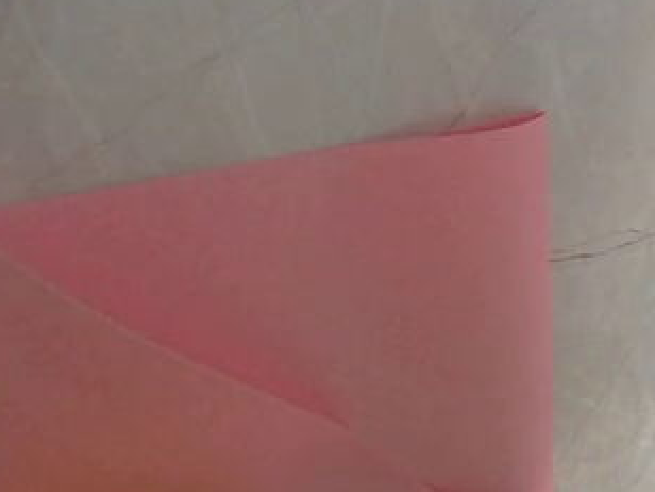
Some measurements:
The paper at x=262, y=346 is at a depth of 8.2 centimetres.
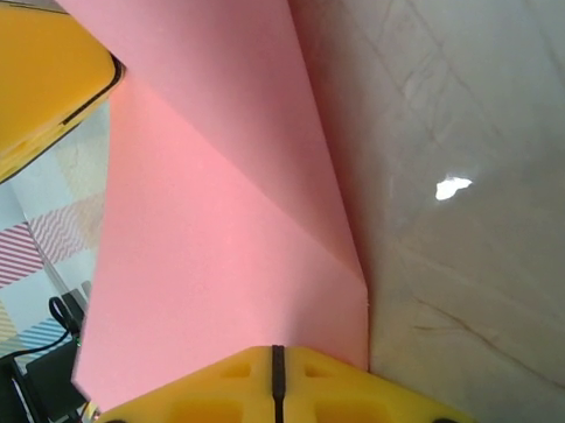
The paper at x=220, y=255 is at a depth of 9.9 centimetres.
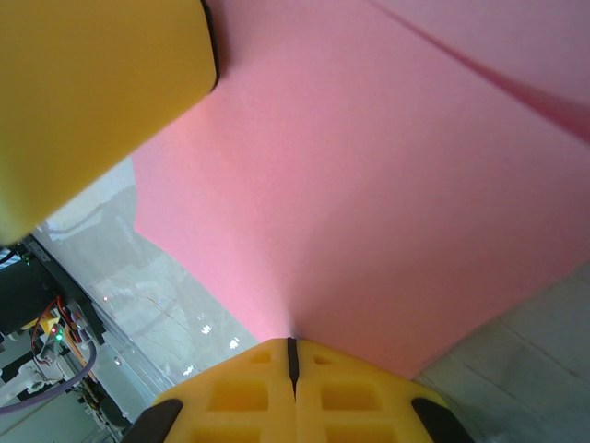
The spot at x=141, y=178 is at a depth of 11.1 centimetres.
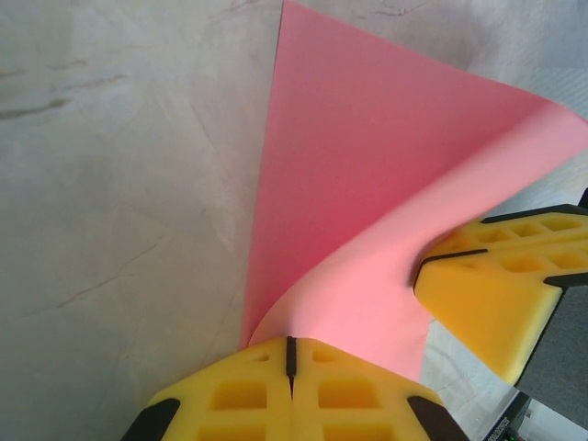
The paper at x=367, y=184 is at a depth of 9.2 centimetres.
